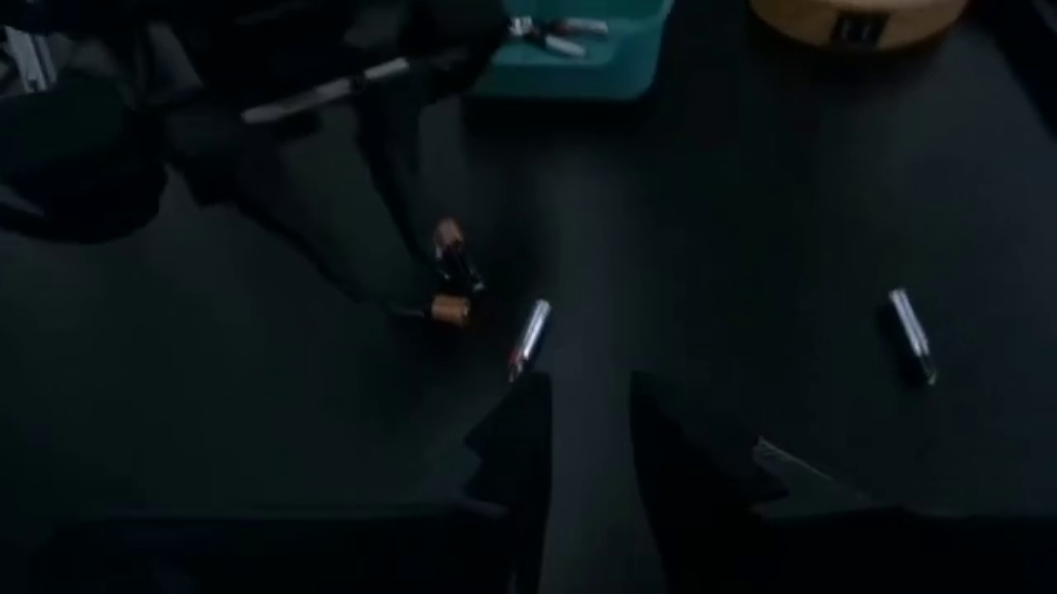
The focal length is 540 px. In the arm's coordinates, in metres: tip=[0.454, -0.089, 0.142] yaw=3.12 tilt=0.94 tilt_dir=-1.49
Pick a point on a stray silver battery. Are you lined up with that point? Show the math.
Stray silver battery: at (526, 347)
Where the gripper would land if lowered vertically: (606, 520)
Offset right in the image ≈ -0.034 m
Offset up in the image ≈ 0.079 m
Image right, in the arm's axes = (cos(yaw), sin(yaw)) = (cos(3.12), sin(3.12)) = (-1.000, 0.022)
Image up, in the arm's axes = (-sin(yaw), cos(yaw)) = (-0.022, -1.000)
Move = offset right * image right + offset up * image up = -0.034 * (-1.000, 0.022) + 0.079 * (-0.022, -1.000) = (0.032, -0.080) m
Goal = tip + move = (0.454, -0.089) + (0.032, -0.080) = (0.486, -0.169) m
Distance to move = sqrt(0.032^2 + (-0.080)^2) = 0.086 m
Lined up (within 0.02 m)? 0.086 >= 0.02, so no
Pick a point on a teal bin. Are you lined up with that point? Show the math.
Teal bin: at (530, 73)
Where the gripper would land if lowered vertically: (606, 520)
Offset right in the image ≈ -0.028 m
Offset up in the image ≈ 0.255 m
Image right, in the arm's axes = (cos(yaw), sin(yaw)) = (cos(3.12), sin(3.12)) = (-1.000, 0.022)
Image up, in the arm's axes = (-sin(yaw), cos(yaw)) = (-0.022, -1.000)
Move = offset right * image right + offset up * image up = -0.028 * (-1.000, 0.022) + 0.255 * (-0.022, -1.000) = (0.022, -0.256) m
Goal = tip + move = (0.454, -0.089) + (0.022, -0.256) = (0.476, -0.345) m
Distance to move = sqrt(0.022^2 + (-0.256)^2) = 0.257 m
Lined up (within 0.02 m)? 0.257 >= 0.02, so no
